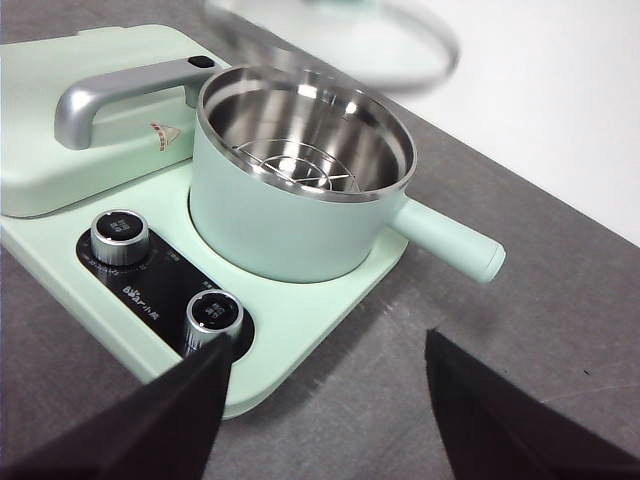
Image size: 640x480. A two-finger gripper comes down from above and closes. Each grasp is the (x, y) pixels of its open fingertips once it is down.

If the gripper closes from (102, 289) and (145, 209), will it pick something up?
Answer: No

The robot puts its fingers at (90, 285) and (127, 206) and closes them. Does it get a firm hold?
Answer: Yes

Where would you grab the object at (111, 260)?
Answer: [[89, 209], [155, 281]]

